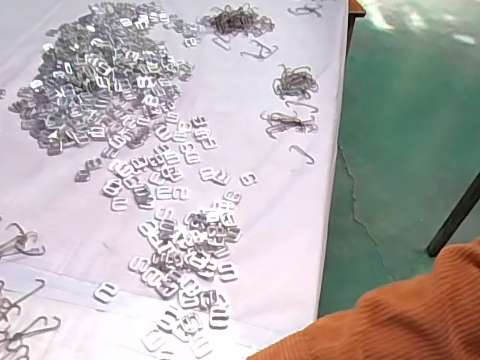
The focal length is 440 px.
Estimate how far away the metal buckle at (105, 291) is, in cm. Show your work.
Endpoints: (113, 283), (98, 301)
Physical span ≈ 2.1 cm
Span in the image = sqrt((113 - 98)^2 + (301 - 283)^2) = 23 px
Distance from the camera = focal length * physical span / span in the image = 440 * 2.1 / 23 = 40.2 cm
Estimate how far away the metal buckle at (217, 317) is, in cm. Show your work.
Endpoints: (219, 305), (219, 329)
Physical span ≈ 2.1 cm
Span in the image = 329 - 305 = 24 px
Distance from the camera = focal length * physical span / span in the image = 440 * 2.1 / 24 = 38.5 cm
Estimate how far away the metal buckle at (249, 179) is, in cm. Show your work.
Endpoints: (240, 182), (256, 176)
Physical span ≈ 1.9 cm
Span in the image = sqrt((256 - 240)^2 + (182 - 176)^2) = 17 px
Distance from the camera = focal length * physical span / span in the image = 440 * 1.9 / 17 = 49.2 cm
